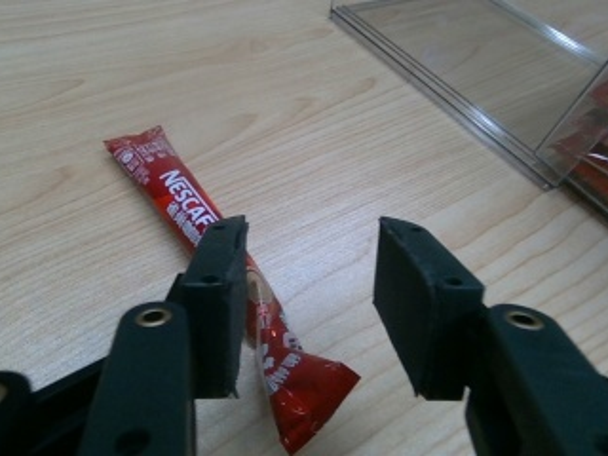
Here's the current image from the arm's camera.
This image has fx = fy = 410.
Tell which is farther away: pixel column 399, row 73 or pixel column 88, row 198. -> pixel column 399, row 73
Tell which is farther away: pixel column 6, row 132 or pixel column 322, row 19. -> pixel column 322, row 19
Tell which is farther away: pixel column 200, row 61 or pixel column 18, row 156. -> pixel column 200, row 61
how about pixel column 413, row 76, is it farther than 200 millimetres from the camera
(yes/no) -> Yes.
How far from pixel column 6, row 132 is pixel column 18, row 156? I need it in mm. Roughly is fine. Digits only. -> 19
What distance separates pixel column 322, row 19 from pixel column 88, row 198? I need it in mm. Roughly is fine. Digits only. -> 209
